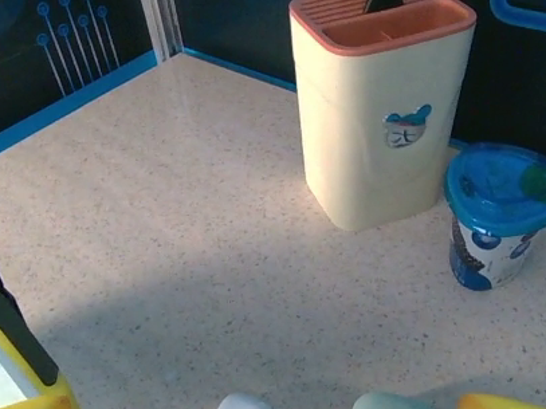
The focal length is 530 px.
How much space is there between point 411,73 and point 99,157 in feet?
1.405

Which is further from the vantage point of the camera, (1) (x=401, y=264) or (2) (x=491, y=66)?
(2) (x=491, y=66)

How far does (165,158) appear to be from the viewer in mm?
674

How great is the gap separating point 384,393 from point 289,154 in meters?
0.342

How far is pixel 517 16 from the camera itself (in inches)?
21.57

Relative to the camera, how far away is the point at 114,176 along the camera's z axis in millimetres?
656

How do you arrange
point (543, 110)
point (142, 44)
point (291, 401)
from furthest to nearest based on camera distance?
point (142, 44) → point (543, 110) → point (291, 401)

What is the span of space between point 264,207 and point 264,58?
0.330 m

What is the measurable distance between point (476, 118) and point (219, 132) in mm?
324

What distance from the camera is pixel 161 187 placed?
2.071 feet

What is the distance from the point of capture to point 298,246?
21.21 inches

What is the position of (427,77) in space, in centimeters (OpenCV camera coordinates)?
(12.7, -10.5, 44.2)

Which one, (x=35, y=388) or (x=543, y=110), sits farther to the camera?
(x=543, y=110)

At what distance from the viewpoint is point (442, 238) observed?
531mm

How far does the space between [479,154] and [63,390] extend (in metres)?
0.405

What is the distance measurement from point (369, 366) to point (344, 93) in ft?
0.739

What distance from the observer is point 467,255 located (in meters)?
0.452

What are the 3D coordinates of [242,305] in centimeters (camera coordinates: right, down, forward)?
(-2.9, 9.4, 48.8)

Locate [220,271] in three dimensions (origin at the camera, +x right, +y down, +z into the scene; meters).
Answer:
(-0.053, 0.067, 0.522)

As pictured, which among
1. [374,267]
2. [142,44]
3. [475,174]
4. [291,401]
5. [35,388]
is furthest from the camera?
[142,44]

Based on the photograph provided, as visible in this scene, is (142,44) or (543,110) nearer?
(543,110)

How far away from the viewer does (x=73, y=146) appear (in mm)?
715

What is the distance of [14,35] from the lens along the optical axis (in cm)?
74.4
